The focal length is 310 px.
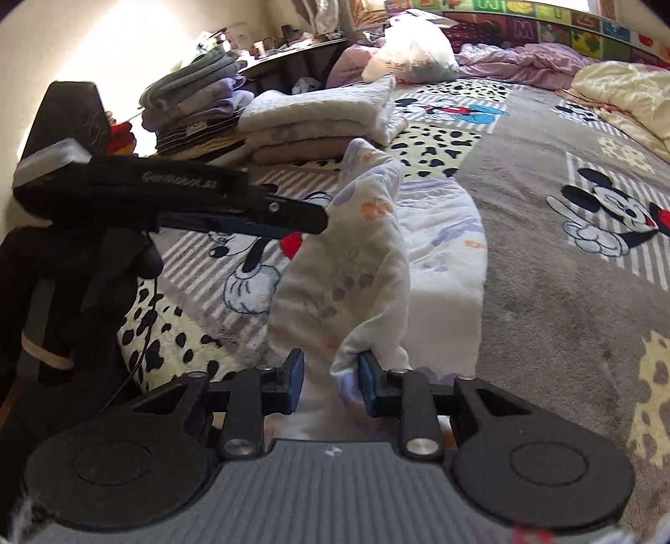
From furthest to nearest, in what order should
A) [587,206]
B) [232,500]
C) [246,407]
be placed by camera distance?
[587,206] → [246,407] → [232,500]

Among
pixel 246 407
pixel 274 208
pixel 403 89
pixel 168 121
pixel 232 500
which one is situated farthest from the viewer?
pixel 403 89

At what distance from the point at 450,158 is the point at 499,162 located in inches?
3.28

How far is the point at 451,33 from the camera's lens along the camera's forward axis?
99.9 cm

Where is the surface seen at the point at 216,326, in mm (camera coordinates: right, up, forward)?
(-121, -47, 314)

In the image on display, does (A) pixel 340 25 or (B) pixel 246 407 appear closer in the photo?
(B) pixel 246 407

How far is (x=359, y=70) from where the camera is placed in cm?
121.7

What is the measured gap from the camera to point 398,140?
0.542 m

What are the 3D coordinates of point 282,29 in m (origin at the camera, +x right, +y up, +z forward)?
(-0.346, 1.824, 1.683)

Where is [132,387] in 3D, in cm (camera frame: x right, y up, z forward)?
(-23.4, -12.4, 30.0)

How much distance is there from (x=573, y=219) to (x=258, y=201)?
0.387 m

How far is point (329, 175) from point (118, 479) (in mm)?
498

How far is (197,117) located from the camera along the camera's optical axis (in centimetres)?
53.3

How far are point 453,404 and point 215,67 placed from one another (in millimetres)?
702

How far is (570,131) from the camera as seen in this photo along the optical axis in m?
0.496

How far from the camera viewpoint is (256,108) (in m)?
0.536

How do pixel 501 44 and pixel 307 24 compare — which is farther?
pixel 307 24

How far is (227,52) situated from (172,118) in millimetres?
195

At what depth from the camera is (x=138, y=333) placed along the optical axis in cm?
33.8

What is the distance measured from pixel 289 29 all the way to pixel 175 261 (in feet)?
7.120

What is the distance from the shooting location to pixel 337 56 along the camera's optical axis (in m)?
1.644

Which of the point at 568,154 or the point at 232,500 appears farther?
the point at 568,154

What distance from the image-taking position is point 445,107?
2.238ft
